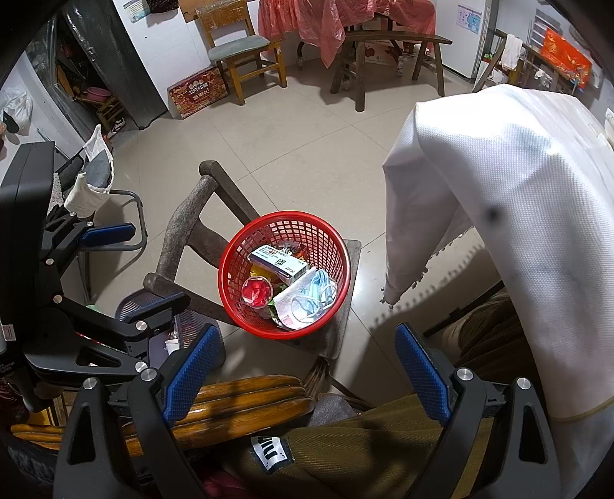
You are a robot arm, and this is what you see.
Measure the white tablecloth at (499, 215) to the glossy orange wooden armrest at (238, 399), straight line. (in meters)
0.199 m
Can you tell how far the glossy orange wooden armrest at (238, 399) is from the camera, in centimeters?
14.3 cm
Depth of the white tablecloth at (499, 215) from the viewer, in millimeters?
91 mm
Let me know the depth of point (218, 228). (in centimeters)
93.0 cm
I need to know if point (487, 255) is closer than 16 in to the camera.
no
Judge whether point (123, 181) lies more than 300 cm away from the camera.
no
